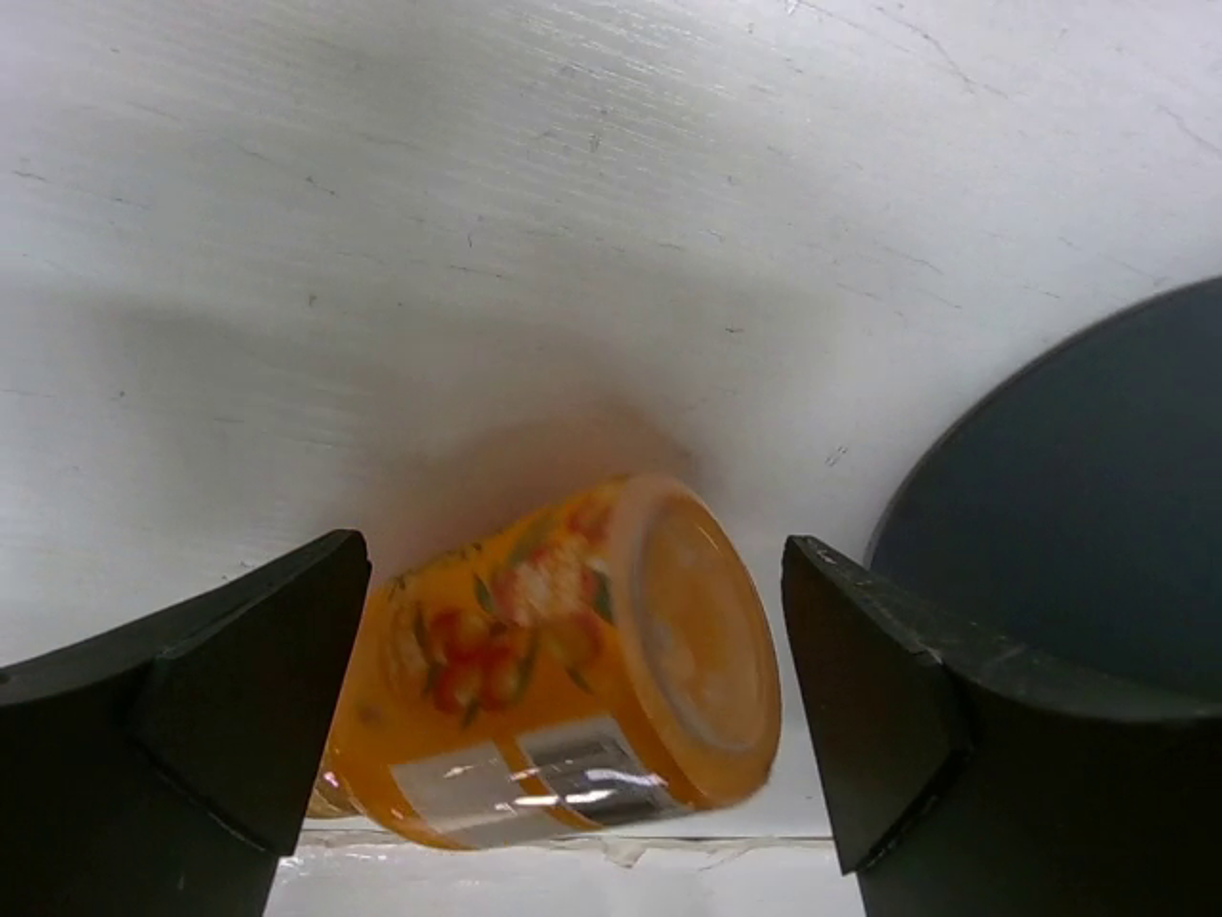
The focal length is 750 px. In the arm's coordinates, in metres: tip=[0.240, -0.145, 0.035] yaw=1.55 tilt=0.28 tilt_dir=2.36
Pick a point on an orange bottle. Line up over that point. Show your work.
Orange bottle: at (566, 677)
Where the gripper would land: (569, 550)
Offset right in the picture ≈ -0.005 m
Offset up in the picture ≈ 0.002 m
Picture right, in the arm's axes = (cos(yaw), sin(yaw)) = (cos(1.55), sin(1.55)) = (0.021, 1.000)
Picture up, in the arm's axes = (-sin(yaw), cos(yaw)) = (-1.000, 0.021)
Move = offset right * picture right + offset up * picture up = -0.005 * (0.021, 1.000) + 0.002 * (-1.000, 0.021) = (-0.002, -0.005) m
Goal = tip + move = (0.240, -0.145) + (-0.002, -0.005) = (0.238, -0.150) m
Length of the move = sqrt((-0.002)^2 + (-0.005)^2) = 0.005 m
Lined up before moving (within 0.02 m)? 0.005 < 0.02, so yes
